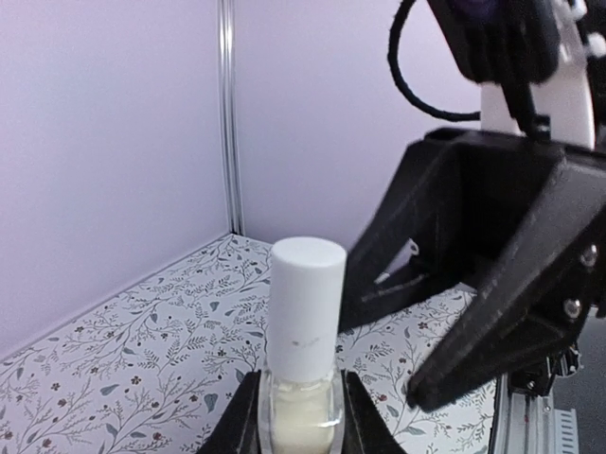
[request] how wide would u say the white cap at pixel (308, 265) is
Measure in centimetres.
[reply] Roughly 1.5cm.
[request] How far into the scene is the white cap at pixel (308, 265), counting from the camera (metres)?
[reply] Roughly 0.059m.
